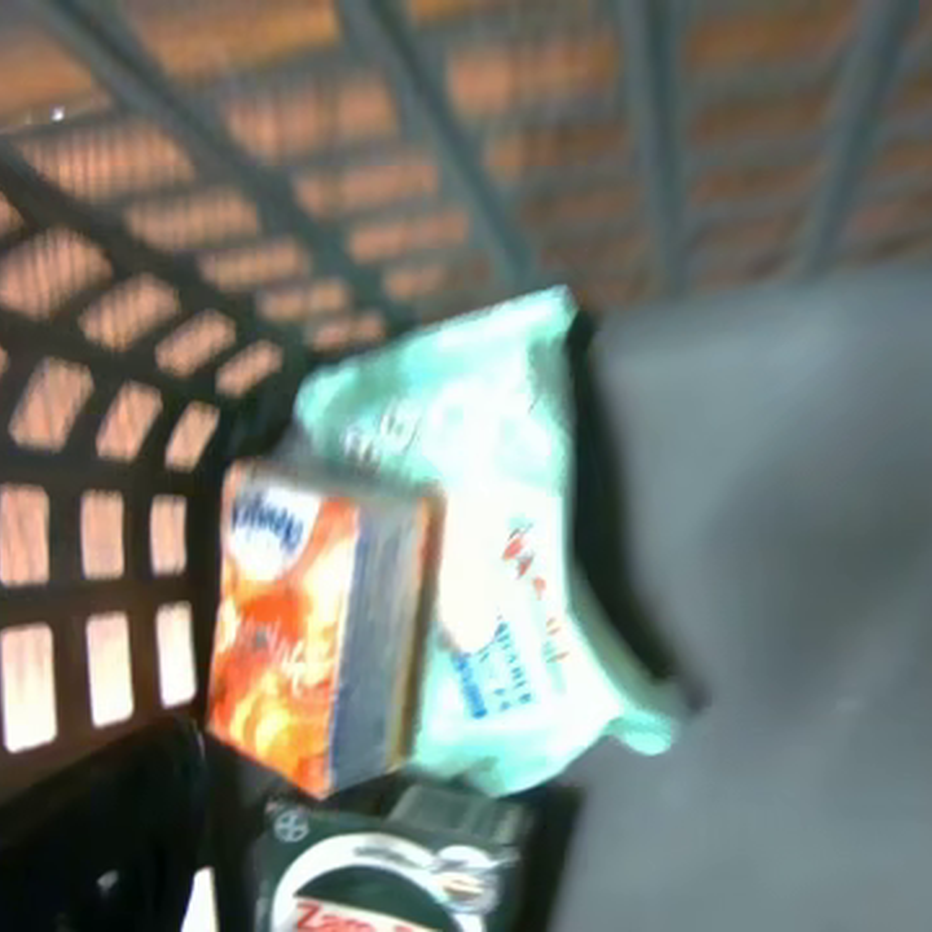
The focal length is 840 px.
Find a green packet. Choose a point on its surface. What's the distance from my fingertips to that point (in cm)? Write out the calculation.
Where the fingertips would meet: at (583, 764), depth ≈ 9.5 cm
Green packet: at (441, 412), depth ≈ 21.7 cm
Forward = object depth - fingertip depth = 21.7 - 9.5 = 12.2 cm
Right of the fingertips ≈ -3.8 cm
Down from the fingertips ≈ -4.8 cm
Distance = √(forward² + right² + down²) = √(12.2² + (-3.8)² + (-4.8)²) = 13.6 cm
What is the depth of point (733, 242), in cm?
20.0
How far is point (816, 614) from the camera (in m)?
0.23
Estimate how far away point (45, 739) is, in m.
0.18
